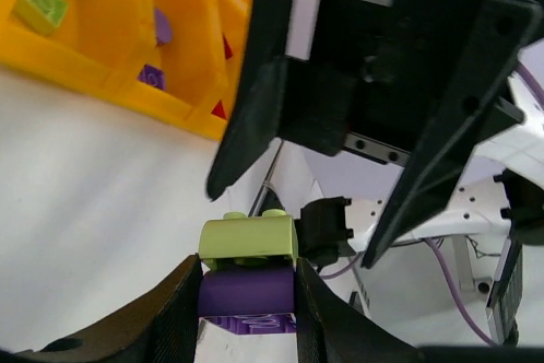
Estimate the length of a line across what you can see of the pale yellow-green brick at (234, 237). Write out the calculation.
Physical size ≈ 3.1 cm
Edges: (200, 239), (295, 235)
Size in the image = sqrt((295 - 200)^2 + (239 - 235)^2) = 95 px
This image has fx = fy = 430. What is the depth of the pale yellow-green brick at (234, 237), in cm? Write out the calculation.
Depth = focal length * physical size / size in the image = 430 * 3.1 / 95 = 14.0 cm
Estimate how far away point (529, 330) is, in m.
1.122
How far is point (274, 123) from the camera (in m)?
0.248
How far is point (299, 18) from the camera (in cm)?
69.5
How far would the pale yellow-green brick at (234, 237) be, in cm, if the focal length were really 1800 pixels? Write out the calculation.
Depth = focal length * physical size / size in the image = 1800 * 3.1 / 95 = 58.7 cm
